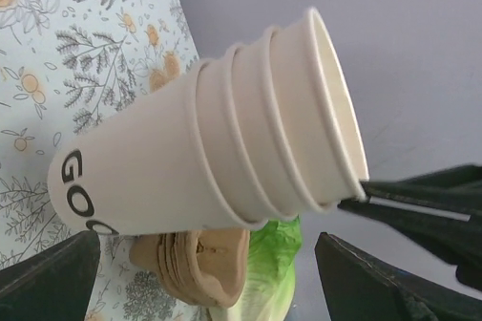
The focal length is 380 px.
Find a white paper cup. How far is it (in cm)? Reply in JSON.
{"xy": [317, 111], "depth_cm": 13.1}
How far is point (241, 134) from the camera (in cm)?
14.4
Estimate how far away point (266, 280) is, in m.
0.386
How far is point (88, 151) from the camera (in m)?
0.195
